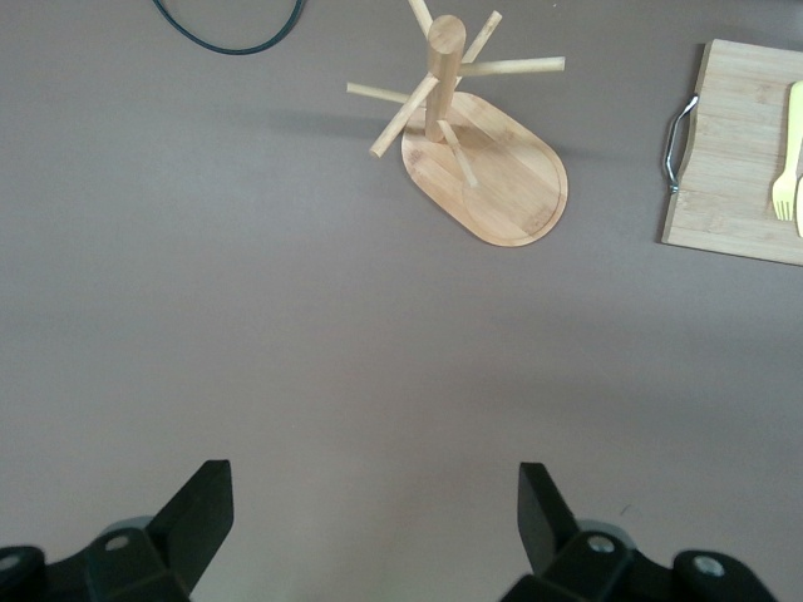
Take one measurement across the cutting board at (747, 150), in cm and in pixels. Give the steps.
Real size: about 23.9 cm
Edges: (732, 253), (764, 47)
Size in the image = sqrt((764 - 732)^2 + (253 - 47)^2) = 208 px
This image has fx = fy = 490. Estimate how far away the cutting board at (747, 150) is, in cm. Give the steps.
Distance = focal length * real size / size in the image = 490 * 23.9 / 208 = 56.3 cm
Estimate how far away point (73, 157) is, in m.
0.611
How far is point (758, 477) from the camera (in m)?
0.643
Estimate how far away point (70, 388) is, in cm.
65.0
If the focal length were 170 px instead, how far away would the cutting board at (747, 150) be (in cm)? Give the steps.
Distance = focal length * real size / size in the image = 170 * 23.9 / 208 = 19.5 cm
